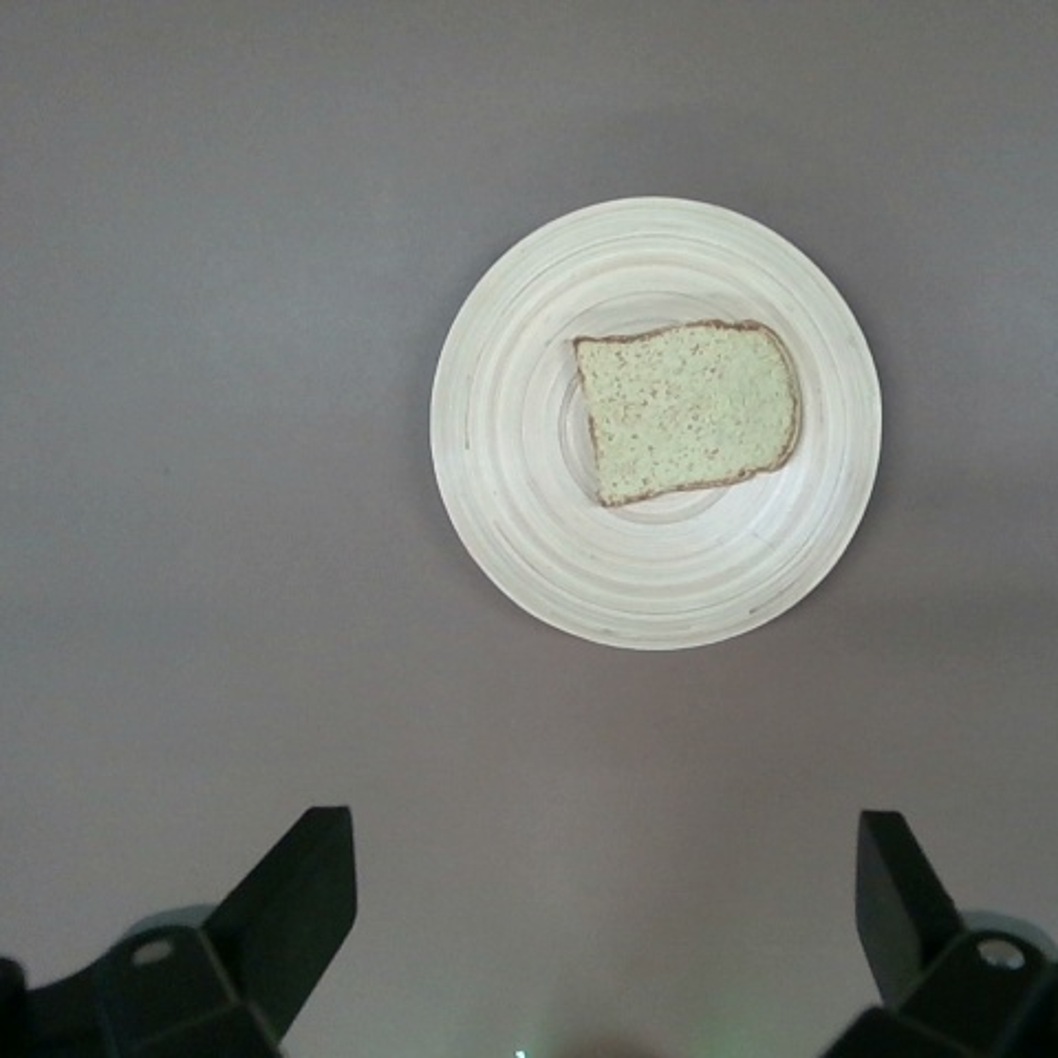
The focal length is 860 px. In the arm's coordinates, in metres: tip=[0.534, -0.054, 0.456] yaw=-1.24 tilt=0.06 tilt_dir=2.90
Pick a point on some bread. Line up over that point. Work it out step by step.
Bread: pixel (693, 402)
Spot straight below the gripper: (667, 537)
Error right in the picture ≈ 0.020 m
Error up in the picture ≈ 0.094 m
Picture right, in the arm's axes = (cos(yaw), sin(yaw)) = (cos(-1.24), sin(-1.24)) = (0.325, -0.946)
Picture up, in the arm's axes = (-sin(yaw), cos(yaw)) = (0.946, 0.325)
Move = error right × picture right + error up × picture up = 0.020 × (0.325, -0.946) + 0.094 × (0.946, 0.325) = (0.095, 0.012) m
Target = tip + move = (0.534, -0.054) + (0.095, 0.012) = (0.629, -0.042) m
Length of the move = √(0.095² + 0.012²) = 0.096 m
Lined up already (within 0.02 m)? 0.096 ≥ 0.02, so no
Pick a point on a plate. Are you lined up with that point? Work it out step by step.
Plate: pixel (675, 571)
Spot straight below the gripper: (667, 537)
Error right in the picture ≈ 0.005 m
Error up in the picture ≈ -0.024 m
Picture right, in the arm's axes = (cos(yaw), sin(yaw)) = (cos(-1.24), sin(-1.24)) = (0.325, -0.946)
Picture up, in the arm's axes = (-sin(yaw), cos(yaw)) = (0.946, 0.325)
Move = error right × picture right + error up × picture up = 0.005 × (0.325, -0.946) + (-0.024) × (0.946, 0.325) = (-0.021, -0.013) m
Target = tip + move = (0.534, -0.054) + (-0.021, -0.013) = (0.513, -0.067) m
Length of the move = √((-0.021)² + (-0.013)²) = 0.025 m
Lined up (within 0.02 m)? 0.025 ≥ 0.02, so no
